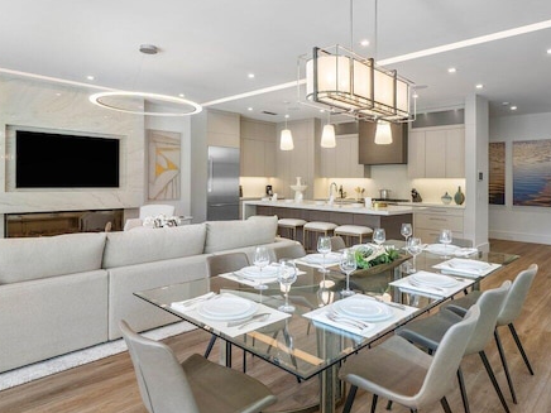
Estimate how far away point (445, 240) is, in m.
3.168
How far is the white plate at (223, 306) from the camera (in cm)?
178.9
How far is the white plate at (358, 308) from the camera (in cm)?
173.0
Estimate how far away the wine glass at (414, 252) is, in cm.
292.4
